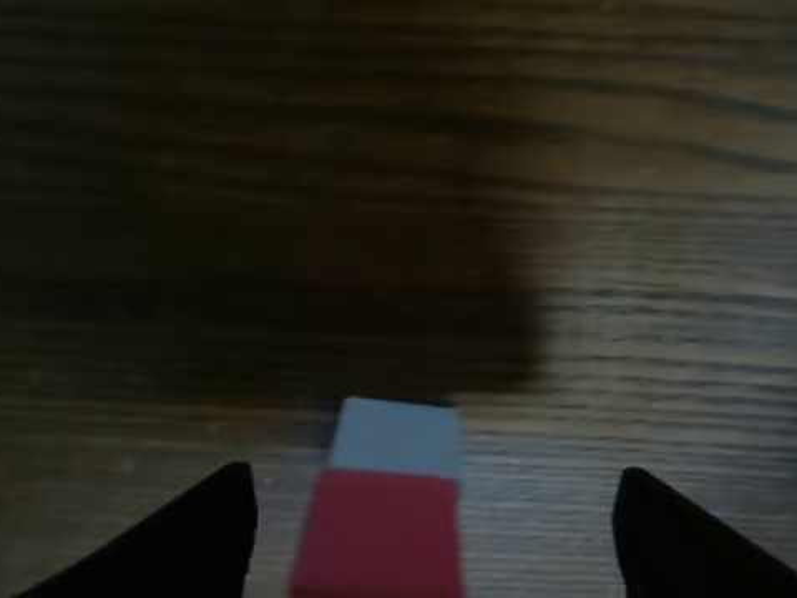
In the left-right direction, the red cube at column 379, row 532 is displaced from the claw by 7 millimetres left.
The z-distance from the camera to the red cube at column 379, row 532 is 86 millimetres.
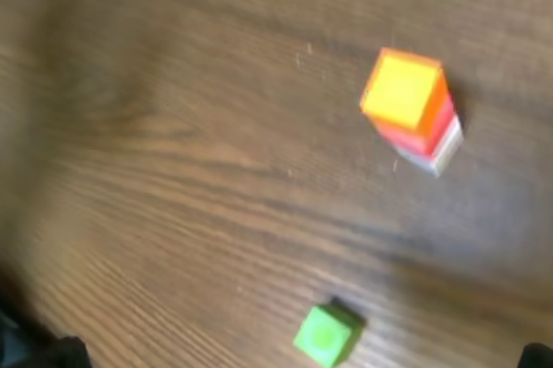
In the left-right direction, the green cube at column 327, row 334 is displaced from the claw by 12 millimetres right.
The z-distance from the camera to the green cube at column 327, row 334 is 236 millimetres.
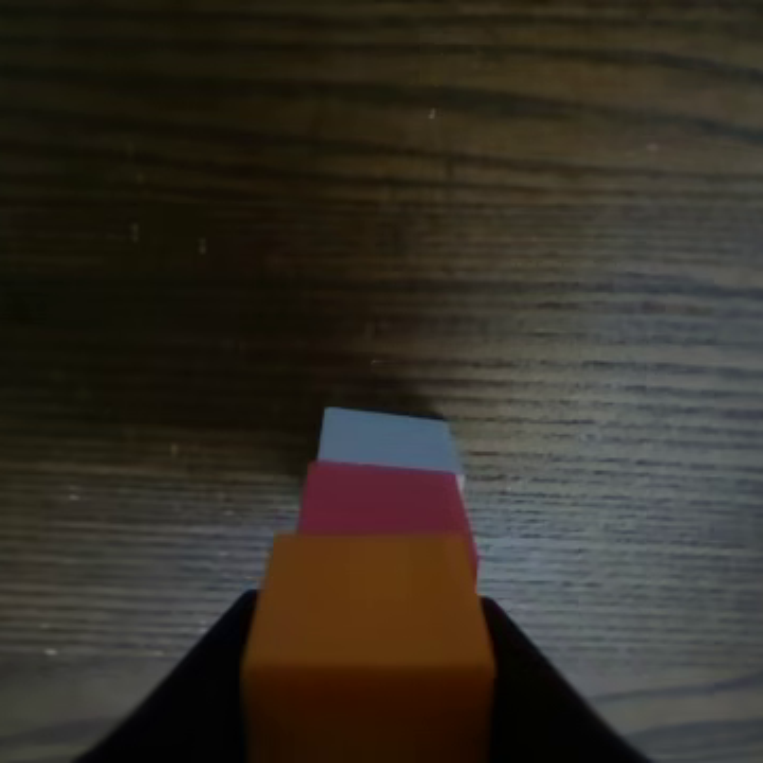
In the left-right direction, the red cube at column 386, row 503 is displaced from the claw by 3 millimetres right.
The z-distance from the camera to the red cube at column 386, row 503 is 108 millimetres.
